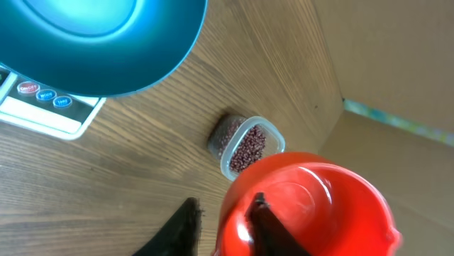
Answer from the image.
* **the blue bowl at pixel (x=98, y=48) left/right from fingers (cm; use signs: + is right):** -12.0
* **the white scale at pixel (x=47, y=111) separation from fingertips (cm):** 22.6
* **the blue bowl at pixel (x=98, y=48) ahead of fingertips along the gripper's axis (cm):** 15.2
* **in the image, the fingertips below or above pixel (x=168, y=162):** below
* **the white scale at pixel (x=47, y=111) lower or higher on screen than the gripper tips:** higher
